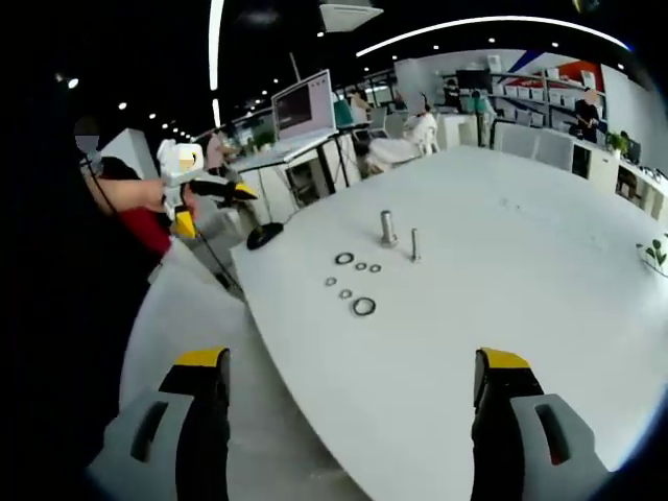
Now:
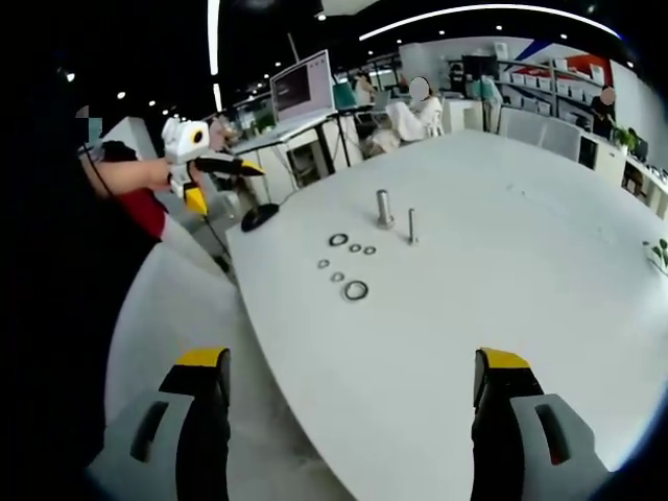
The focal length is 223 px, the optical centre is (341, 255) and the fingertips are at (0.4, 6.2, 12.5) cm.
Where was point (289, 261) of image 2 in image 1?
[297, 279]
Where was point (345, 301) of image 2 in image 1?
[354, 316]
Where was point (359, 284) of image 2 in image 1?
[367, 300]
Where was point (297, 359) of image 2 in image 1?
[309, 371]
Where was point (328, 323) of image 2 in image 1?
[337, 337]
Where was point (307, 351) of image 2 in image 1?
[318, 363]
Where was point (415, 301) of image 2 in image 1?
[420, 315]
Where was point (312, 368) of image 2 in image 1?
[323, 379]
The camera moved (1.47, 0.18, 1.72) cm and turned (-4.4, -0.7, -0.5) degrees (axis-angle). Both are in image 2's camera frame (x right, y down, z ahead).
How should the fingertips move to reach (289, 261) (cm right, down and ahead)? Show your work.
Match in image 1: (297, 279)
Lens distortion: small
Without the rotation = (297, 279) rotated by (4.4, 0.7, 0.5) degrees = (300, 261)
Parallax in x = 300 - 289 = 11 px
Pixels from centre = 300 - 341 = -41 px
Depth = (focal length * move right - pixels from centre * move ahead) / parallax = (223 * 1.47 - (-41) * 1.72) / 11 = (327.81 - (-70.52)) / 11 = 398.33 / 11 = 36.2 cm
Right of the camera ~ -8.6 cm
Down from the camera ~ 1.1 cm
Offset = (right, down, depth) - fingertips = (-8.6, 1.1, 36.2) - (0.4, 6.2, 12.5) = (-9.0, -5.1, 23.7) cm
Would the fingertips close on that exact spot? no
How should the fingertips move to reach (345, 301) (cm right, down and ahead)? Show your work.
Match in image 1: (354, 316)
Lens distortion: small
Without the rotation = (354, 316) rotated by (4.4, 0.7, 0.5) degrees = (356, 298)
Parallax in x = 356 - 345 = 11 px
Pixels from centre = 356 - 341 = 15 px
Depth = (focal length * move right - pixels from centre * move ahead) / parallax = (223 * 1.47 - 15 * 1.72) / 11 = (327.81 - 25.8) / 11 = 302.01 / 11 = 27.5 cm
Right of the camera = (x - centre x) * depth / focal length = (345 - 341) * 27.5 / 223 = 0.5 cm
Down from the camera = (y - centre y) * depth / focal length = (301 - 255) * 27.5 / 223 = 5.7 cm
Offset = (right, down, depth) - fingertips = (0.5, 5.7, 27.5) - (0.4, 6.2, 12.5) = (0.1, -0.5, 15.0) cm
Would the fingertips close on that exact spot? no
